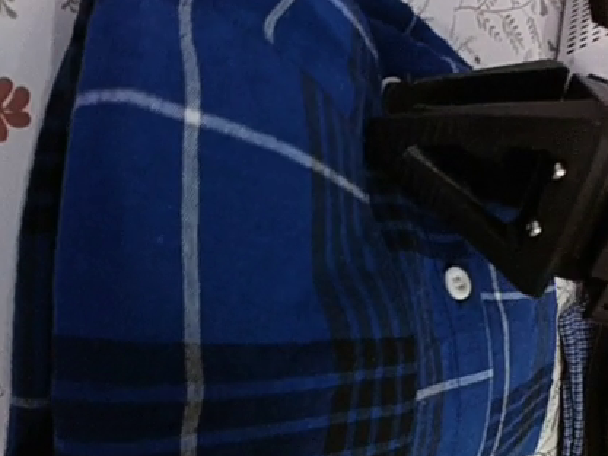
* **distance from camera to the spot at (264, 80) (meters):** 0.131
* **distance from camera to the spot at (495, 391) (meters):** 0.192
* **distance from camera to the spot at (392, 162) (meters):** 0.164
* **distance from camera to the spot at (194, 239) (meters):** 0.106
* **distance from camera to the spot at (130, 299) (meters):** 0.097
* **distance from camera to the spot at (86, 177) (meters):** 0.099
